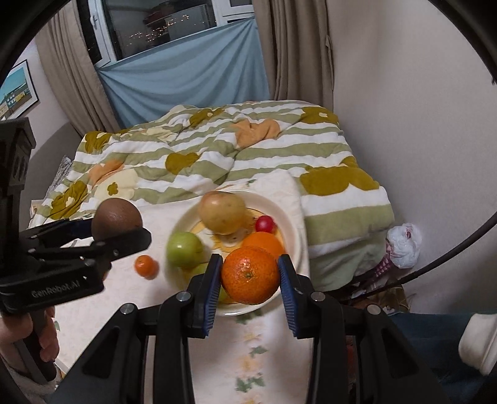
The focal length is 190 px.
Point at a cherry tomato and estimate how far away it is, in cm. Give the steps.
Pixel: (266, 224)
Edges: (255, 222), (276, 225)
Apparent span = √((276 - 255)² + (225 - 222)²) = 21 px
Real span ≈ 3.0 cm
Distance from the camera = focal length × real span / apparent span = 190 × 3.0 / 21 = 27.1 cm
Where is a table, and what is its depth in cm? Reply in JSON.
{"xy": [264, 348], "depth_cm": 19.3}
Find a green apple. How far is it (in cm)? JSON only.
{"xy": [184, 249], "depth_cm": 24.1}
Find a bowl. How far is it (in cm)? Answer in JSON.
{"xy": [289, 226], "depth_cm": 26.5}
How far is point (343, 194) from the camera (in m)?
0.434
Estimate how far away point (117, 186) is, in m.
0.717
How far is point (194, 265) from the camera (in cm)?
25.4
